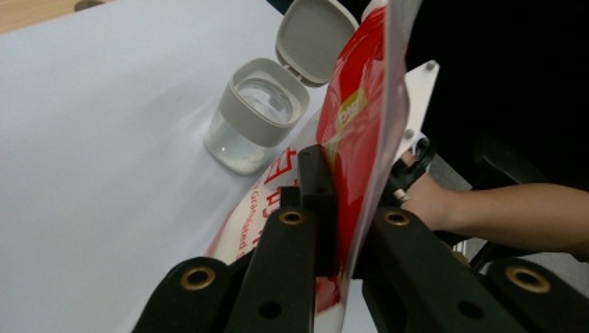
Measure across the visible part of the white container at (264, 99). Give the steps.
Physical span ~ 6.9 cm
Edge pixels: (252, 61), (307, 103)
Span in pixels = sqrt((307 - 252)**2 + (103 - 61)**2) = 69 px
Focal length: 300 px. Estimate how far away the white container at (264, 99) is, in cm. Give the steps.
Depth = focal length * physical span / span in pixels = 300 * 6.9 / 69 = 30.0 cm
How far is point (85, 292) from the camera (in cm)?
23.2
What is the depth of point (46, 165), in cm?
26.0
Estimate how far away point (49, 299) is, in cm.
22.1
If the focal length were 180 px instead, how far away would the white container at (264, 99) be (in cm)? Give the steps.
Depth = focal length * physical span / span in pixels = 180 * 6.9 / 69 = 18.0 cm
